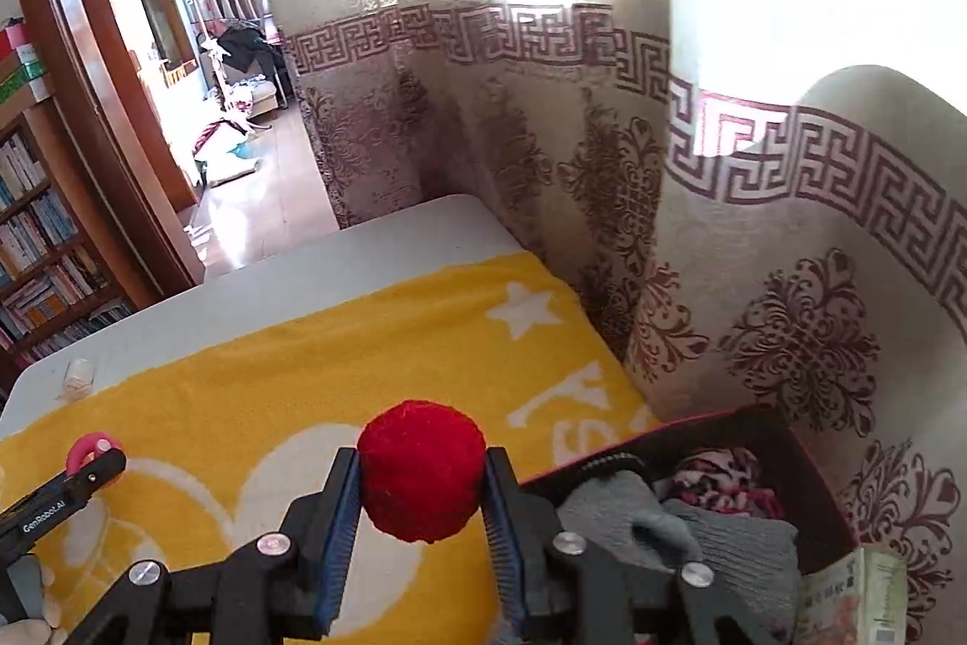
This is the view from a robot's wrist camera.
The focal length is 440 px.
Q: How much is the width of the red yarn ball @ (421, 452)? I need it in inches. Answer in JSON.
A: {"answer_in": 1.3}
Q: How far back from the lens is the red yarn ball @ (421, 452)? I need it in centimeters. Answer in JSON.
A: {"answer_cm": 11.2}
